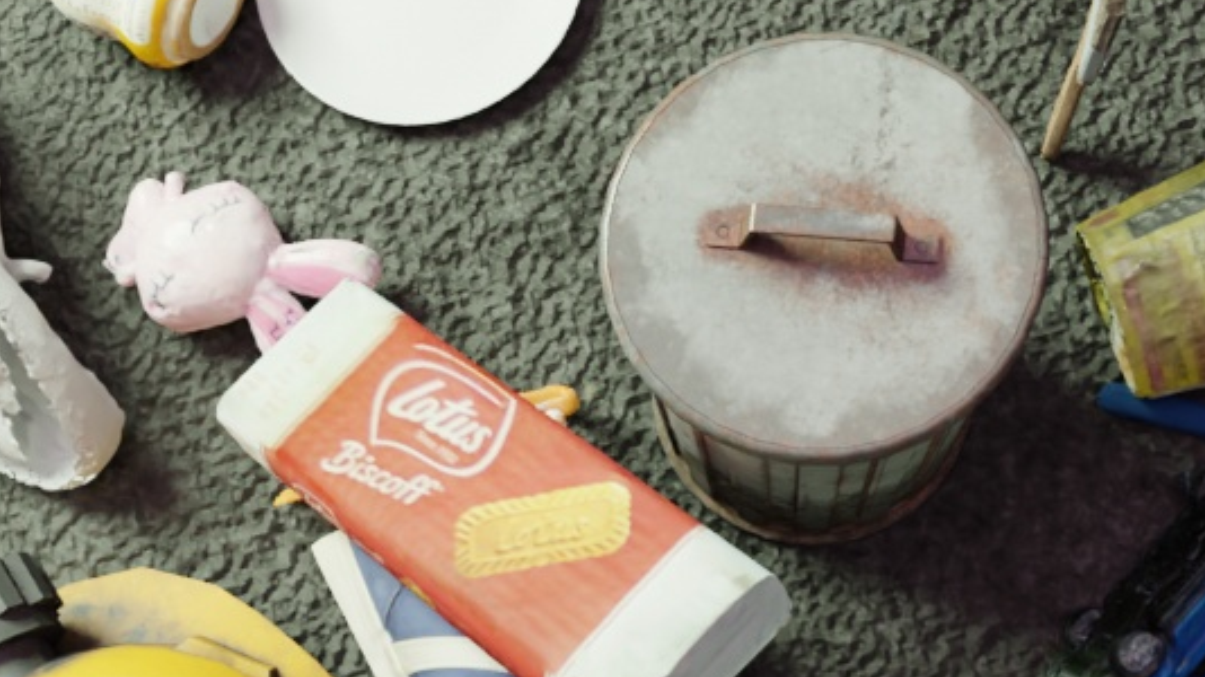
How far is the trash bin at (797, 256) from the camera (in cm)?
69.0
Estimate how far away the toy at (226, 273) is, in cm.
81.0
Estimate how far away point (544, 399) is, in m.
0.777
